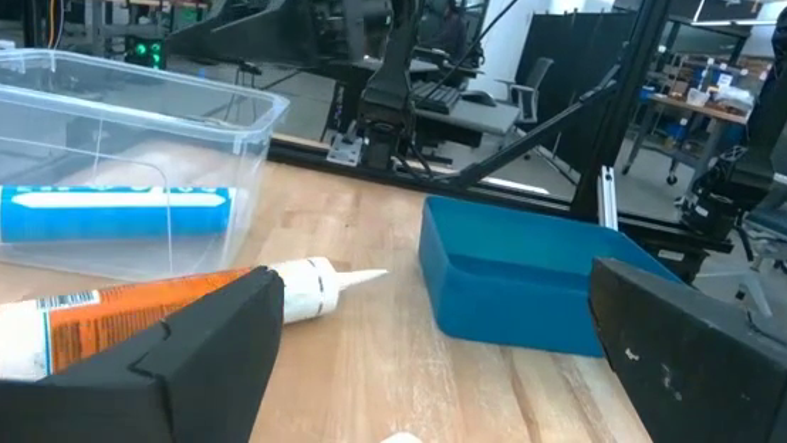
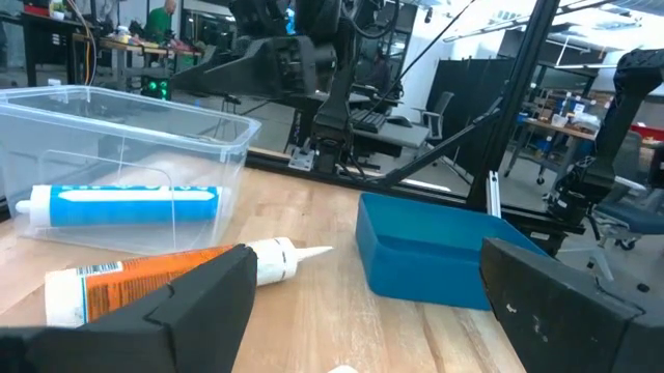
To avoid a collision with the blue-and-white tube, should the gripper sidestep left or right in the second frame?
right

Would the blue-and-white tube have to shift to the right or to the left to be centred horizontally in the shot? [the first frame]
right

